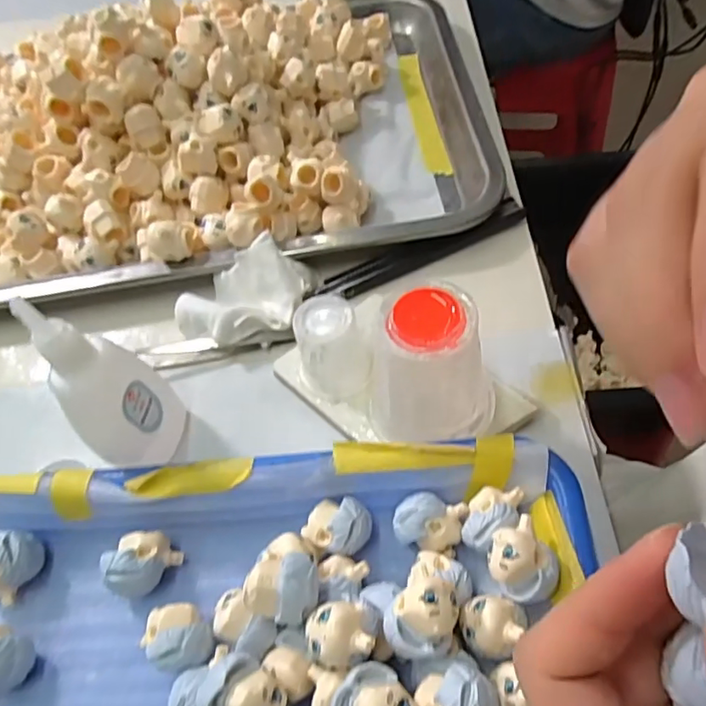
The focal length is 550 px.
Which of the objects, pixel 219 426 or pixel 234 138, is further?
pixel 234 138

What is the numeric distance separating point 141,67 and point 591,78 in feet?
2.658

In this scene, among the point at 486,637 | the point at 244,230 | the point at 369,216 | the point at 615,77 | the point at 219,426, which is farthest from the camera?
the point at 615,77

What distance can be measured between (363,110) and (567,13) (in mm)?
647

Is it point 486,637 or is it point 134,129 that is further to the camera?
point 134,129

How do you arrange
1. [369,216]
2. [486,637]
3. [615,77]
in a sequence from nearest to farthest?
[486,637] < [369,216] < [615,77]

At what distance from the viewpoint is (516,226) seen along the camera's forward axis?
1.085 ft

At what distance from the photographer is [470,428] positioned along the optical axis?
23.4 centimetres

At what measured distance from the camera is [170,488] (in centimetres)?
22.7

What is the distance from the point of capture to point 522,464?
0.214 metres

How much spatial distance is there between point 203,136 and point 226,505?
21.4 centimetres

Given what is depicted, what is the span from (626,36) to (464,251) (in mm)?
856

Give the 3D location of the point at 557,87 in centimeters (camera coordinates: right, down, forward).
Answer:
(34.0, -42.4, 95.7)

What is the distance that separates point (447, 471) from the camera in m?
0.219

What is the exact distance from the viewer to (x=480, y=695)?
0.151 meters

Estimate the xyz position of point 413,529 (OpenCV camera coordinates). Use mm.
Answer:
(24, 70, 207)

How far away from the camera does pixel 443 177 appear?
36.6cm

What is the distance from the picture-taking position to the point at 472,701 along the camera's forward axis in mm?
150

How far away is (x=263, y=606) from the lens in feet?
0.604

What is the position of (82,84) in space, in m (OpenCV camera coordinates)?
(-0.141, -0.137, 0.331)

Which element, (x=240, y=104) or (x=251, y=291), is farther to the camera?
(x=240, y=104)

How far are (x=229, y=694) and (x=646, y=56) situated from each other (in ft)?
3.561

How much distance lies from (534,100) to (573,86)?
6.5cm
